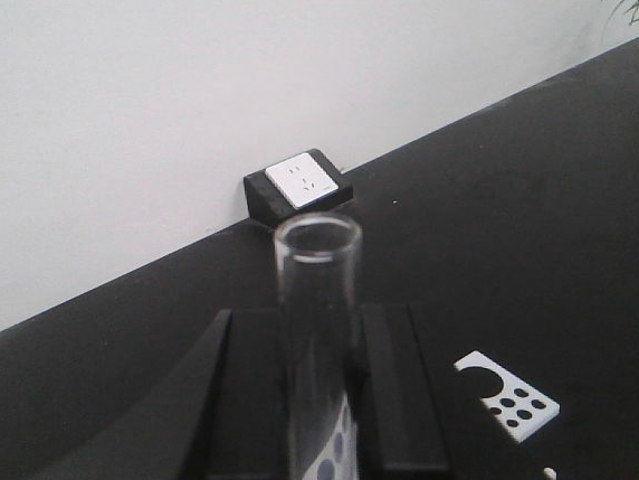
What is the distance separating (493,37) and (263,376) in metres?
1.19

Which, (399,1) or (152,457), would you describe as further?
(399,1)

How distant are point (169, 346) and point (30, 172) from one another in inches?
10.27

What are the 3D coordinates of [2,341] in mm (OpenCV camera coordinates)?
(-373, 119, 656)

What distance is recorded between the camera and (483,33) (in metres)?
1.11

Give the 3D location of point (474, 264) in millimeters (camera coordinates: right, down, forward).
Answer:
(189, 30, 673)

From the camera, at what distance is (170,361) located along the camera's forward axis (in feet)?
1.93

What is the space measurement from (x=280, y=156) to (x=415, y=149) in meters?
0.29

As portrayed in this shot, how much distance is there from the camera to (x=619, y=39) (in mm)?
1508

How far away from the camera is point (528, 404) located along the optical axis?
0.36m

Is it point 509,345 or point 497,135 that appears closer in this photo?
point 509,345

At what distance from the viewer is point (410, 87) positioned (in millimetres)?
1017

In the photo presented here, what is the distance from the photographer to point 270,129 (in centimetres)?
84.0

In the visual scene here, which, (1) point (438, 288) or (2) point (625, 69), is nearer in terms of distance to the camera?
(1) point (438, 288)

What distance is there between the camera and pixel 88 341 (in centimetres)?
63.6

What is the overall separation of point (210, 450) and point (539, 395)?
338 mm

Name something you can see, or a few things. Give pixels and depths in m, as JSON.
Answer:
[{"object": "rack", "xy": [507, 396], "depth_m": 0.372}]

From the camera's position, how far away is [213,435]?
8.5 cm
